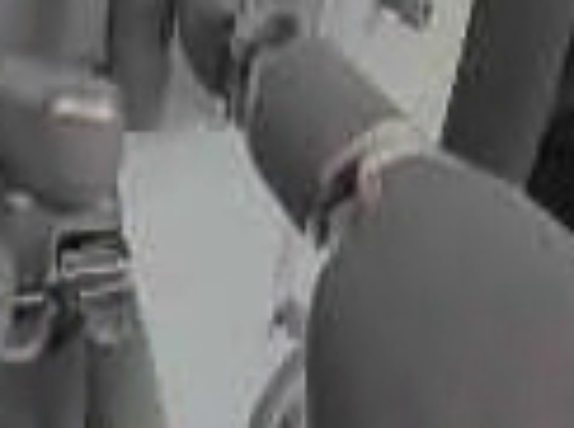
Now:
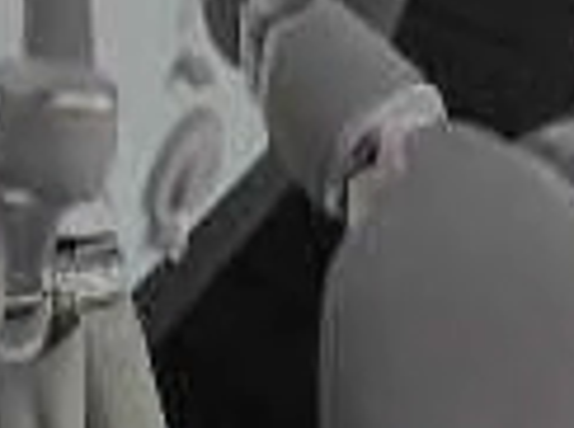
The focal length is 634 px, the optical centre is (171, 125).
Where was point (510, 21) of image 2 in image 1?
out of view
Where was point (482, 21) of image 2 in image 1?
out of view
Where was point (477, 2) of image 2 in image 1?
out of view
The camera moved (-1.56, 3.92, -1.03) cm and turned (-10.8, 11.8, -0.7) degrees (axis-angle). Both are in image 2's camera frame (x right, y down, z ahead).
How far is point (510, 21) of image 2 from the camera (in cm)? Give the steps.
Same point in image 1: out of view, so can't triangulate
Depth ≈ 219.9 cm
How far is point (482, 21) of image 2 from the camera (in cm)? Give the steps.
Same point in image 1: out of view, so can't triangulate
Depth ≈ 212.2 cm
